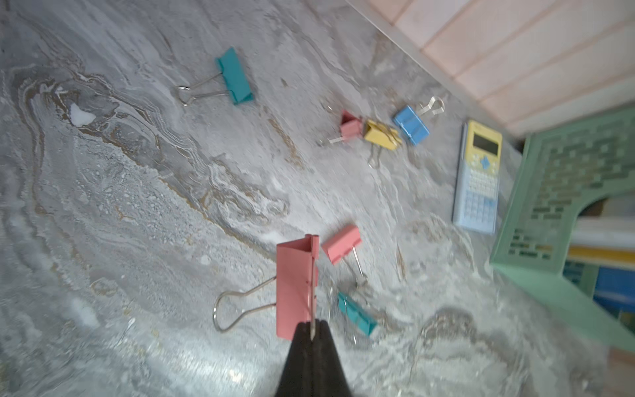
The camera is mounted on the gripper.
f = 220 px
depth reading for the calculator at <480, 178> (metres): 0.357
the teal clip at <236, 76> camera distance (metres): 0.253
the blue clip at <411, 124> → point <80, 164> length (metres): 0.394
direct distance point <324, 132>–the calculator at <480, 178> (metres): 0.266
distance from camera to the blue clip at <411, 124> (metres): 0.325
